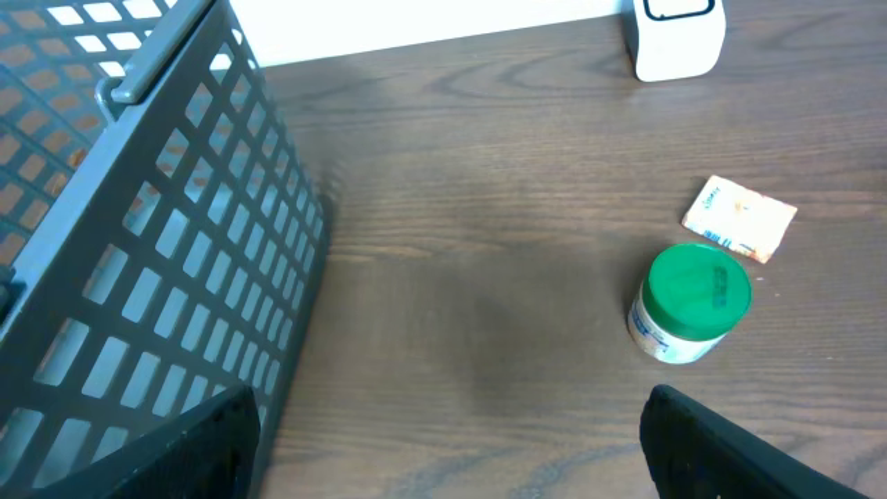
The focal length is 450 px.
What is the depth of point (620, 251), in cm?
42.1
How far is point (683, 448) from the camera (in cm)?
7.9
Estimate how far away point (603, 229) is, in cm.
43.5
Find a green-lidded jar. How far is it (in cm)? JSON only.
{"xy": [690, 304], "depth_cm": 30.3}
